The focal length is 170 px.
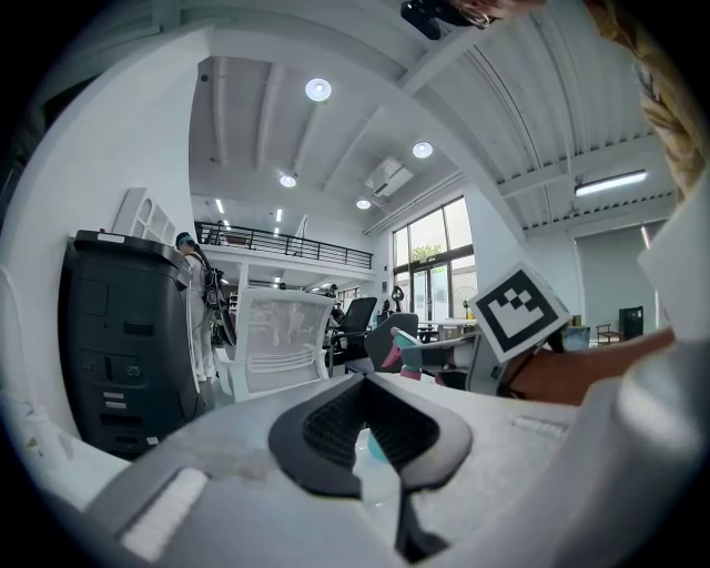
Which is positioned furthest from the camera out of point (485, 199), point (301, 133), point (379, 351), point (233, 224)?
point (233, 224)

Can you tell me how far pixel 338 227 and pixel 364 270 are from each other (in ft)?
5.945

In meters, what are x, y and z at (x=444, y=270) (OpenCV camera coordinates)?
(2.376, -0.432, 4.290)

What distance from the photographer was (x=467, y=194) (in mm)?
3425

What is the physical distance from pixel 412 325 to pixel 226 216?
21.608ft

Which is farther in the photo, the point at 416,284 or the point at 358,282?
the point at 358,282

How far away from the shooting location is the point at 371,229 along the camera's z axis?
5857 millimetres

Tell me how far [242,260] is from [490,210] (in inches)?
262.36

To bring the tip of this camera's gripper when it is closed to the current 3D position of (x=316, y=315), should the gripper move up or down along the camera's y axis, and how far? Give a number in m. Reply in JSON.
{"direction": "down", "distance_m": 0.093}

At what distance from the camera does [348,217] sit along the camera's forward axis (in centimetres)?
594.8

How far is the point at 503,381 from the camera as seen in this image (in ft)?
0.318

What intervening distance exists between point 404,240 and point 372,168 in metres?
2.516

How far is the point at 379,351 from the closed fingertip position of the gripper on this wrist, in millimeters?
900

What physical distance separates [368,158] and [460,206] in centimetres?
285.6

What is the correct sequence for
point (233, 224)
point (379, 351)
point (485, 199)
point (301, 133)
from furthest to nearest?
1. point (233, 224)
2. point (301, 133)
3. point (485, 199)
4. point (379, 351)

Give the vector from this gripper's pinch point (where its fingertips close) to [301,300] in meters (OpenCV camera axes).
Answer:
(-0.246, 0.007, 0.572)

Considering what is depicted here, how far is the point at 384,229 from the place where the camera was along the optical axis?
5799 millimetres

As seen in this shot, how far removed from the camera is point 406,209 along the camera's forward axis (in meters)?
4.689

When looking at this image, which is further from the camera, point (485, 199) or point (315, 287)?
point (315, 287)

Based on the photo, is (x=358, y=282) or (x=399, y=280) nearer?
(x=399, y=280)

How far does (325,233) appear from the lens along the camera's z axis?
572.5 centimetres

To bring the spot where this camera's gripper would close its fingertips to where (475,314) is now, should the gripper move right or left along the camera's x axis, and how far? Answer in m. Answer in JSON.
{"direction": "right", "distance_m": 0.096}

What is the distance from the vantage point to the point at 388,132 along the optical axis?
10.454ft

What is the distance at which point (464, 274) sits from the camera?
381.0 cm

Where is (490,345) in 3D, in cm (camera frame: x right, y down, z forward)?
(11.1, 5.0, 11.4)

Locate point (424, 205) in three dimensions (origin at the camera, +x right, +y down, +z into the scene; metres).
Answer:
(1.930, -2.329, 4.402)

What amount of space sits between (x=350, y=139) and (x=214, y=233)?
4.850m
